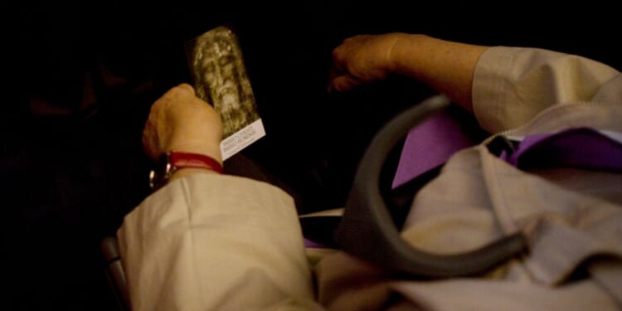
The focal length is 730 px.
Compared to 0.047 metres, is the leaflet with shroud image wider? yes
I want to know how far the leaflet with shroud image is from the camera. Give it in m. 0.82 metres
What is the true length of the red bracelet at (178, 163), not its size in pixels, in m? 0.06 metres
